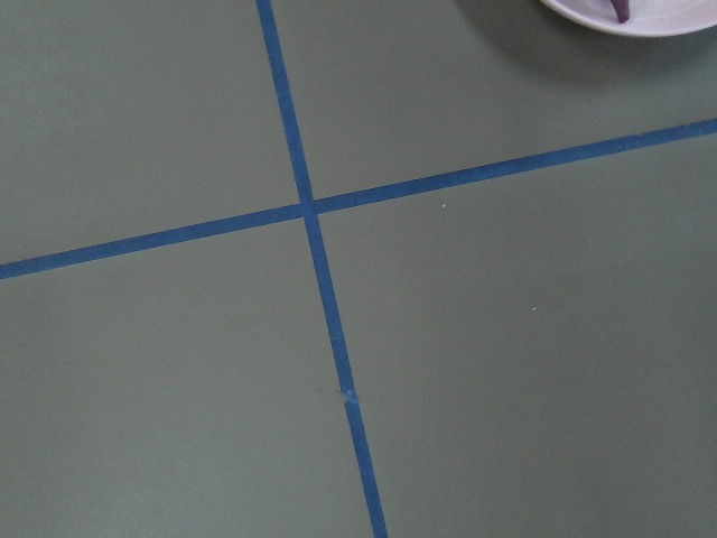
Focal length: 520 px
How far from the camera would you say the spot at column 91, row 98 is? 36.0 cm.
How far from the camera would you say the spot at column 264, row 205 is? 36.3 cm.
How far from the camera would you say the spot at column 159, row 256 is? 36.5 cm.
How far from the camera would you say the spot at column 437, row 396 is? 37.0 cm.
